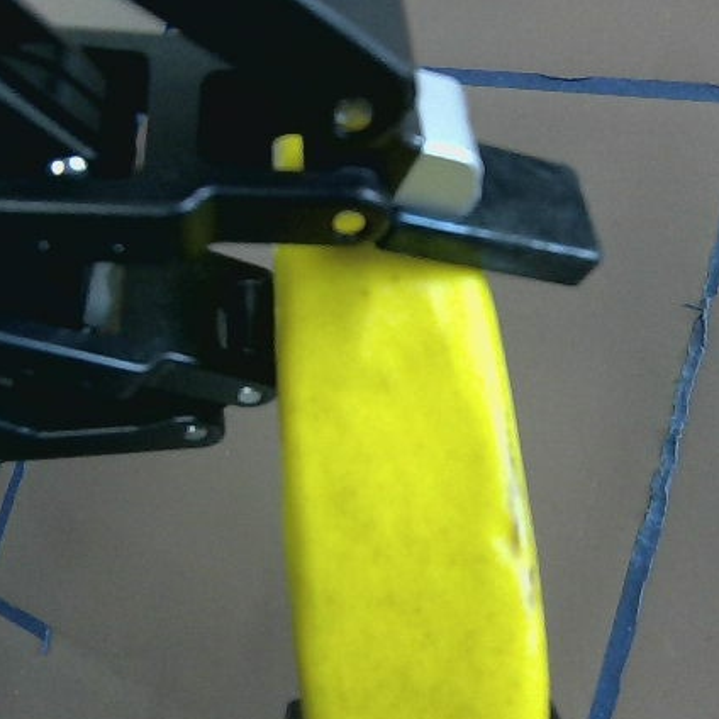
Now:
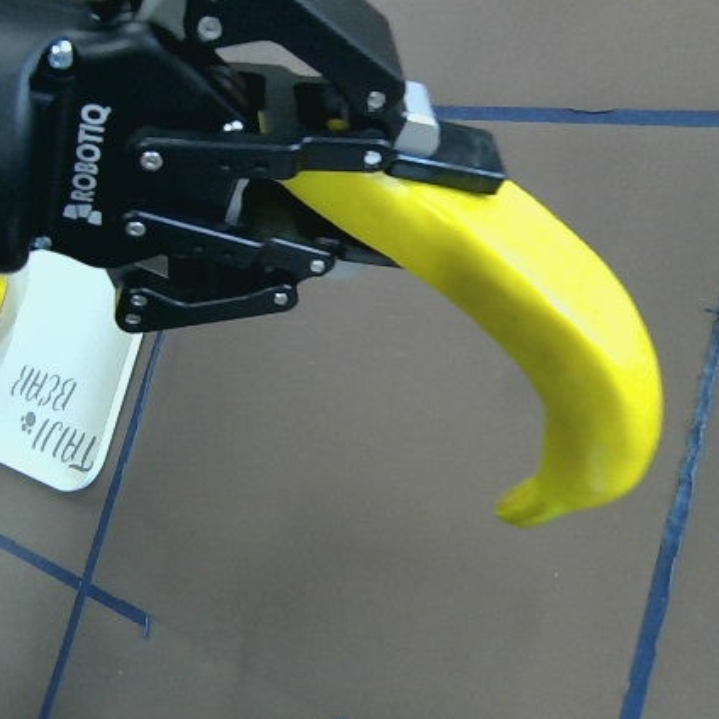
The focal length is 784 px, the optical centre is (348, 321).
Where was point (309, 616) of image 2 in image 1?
[231, 634]
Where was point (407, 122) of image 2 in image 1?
moved
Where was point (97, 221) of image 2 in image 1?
moved
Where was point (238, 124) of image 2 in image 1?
moved
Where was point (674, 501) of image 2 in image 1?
[644, 518]
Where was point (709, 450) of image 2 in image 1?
[685, 462]
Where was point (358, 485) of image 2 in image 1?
hidden
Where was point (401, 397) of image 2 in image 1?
hidden
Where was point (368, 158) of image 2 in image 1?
moved
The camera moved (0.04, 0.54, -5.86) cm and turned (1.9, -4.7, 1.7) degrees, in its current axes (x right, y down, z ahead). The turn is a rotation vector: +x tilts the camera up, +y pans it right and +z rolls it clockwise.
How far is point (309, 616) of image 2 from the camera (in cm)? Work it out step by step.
Match in image 1: (231, 634)
Lens distortion: small
Corrected for the turn = (231, 634) rotated by (-1.9, 4.7, -1.7) degrees = (305, 664)
Shift in y = 664 − 616 = 48 px
Pixels from centre = 664 − 321 = 343 px
Depth = (focal length × move down − pixels from centre × move ahead) / shift = (784 × 0.54 − 343 × (-5.86)) / 48 = (423.36 − (-2009.98)) / 48 = 2433.34 / 48 = 50.7 cm
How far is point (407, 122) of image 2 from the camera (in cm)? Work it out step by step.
Match in image 1: it moved, so can't triangulate
Depth by eye ≈ 19.7 cm
